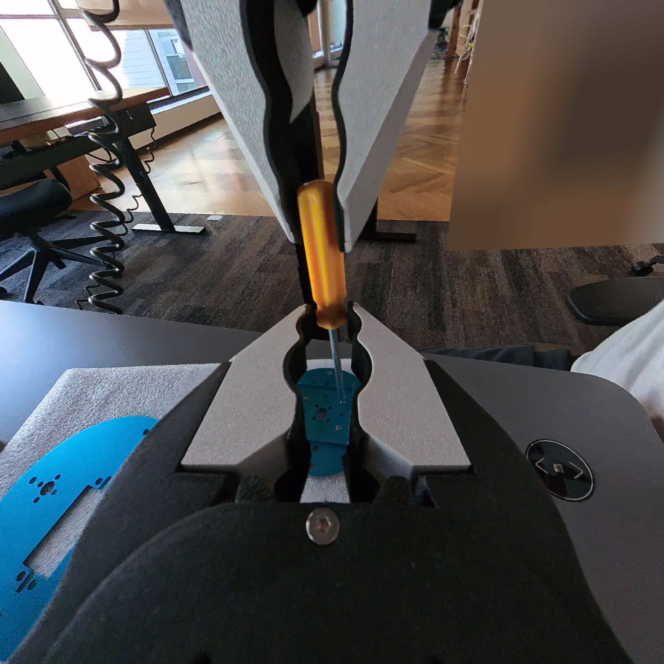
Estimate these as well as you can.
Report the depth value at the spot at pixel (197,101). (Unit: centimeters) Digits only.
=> 429.3
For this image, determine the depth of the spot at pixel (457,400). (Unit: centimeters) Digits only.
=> 8.0
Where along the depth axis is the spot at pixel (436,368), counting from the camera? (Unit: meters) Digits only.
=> 0.091
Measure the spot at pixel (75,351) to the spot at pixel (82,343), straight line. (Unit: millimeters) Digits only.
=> 11
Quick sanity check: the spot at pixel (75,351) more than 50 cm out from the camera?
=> nope
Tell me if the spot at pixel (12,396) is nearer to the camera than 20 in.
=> yep
